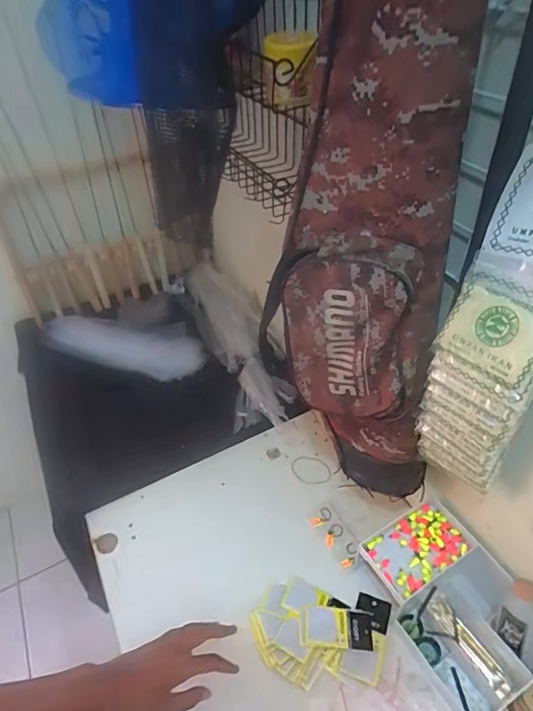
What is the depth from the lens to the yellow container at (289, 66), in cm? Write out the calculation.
Edge pixels: (288, 31), (288, 109)
True span across the line of sight ≈ 9.0 cm
Span in pixels = 109 - 31 = 78 px
Focal length ≈ 440 px
Depth = focal length · true span / span in pixels = 440 · 9.0 / 78 = 50.8 cm
